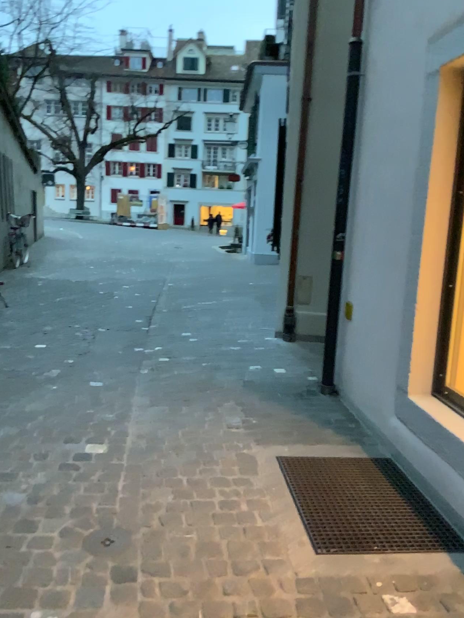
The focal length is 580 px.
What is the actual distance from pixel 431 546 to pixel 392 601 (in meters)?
0.43

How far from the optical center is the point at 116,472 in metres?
2.85

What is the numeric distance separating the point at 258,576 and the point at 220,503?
55 cm

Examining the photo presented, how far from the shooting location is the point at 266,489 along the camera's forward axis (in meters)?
2.79

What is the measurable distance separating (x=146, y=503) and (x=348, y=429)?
5.12 feet

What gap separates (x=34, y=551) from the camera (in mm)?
2146

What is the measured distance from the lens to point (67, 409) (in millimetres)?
3653

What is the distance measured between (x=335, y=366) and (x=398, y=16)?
7.87ft

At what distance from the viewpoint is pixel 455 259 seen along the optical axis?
2.95m

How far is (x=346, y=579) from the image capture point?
6.97 ft

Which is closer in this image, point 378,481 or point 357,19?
point 378,481

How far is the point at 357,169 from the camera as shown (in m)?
4.18

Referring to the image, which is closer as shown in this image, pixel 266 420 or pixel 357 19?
pixel 266 420

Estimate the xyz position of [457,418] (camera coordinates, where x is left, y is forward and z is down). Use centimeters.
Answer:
(-105, 268, 50)

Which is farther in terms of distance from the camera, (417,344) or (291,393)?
(291,393)

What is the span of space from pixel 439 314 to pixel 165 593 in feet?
6.38

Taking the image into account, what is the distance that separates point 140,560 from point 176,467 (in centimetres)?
82

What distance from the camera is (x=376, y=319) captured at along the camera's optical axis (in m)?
3.60

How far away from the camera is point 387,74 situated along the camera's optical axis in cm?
367

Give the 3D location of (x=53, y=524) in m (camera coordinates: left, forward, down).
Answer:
(0.72, 2.34, 0.87)

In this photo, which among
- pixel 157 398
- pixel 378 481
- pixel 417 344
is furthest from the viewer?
pixel 157 398

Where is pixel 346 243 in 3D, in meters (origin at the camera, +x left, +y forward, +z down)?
(-0.86, 4.35, -0.50)

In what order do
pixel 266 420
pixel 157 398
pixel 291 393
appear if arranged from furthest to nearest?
pixel 291 393, pixel 157 398, pixel 266 420
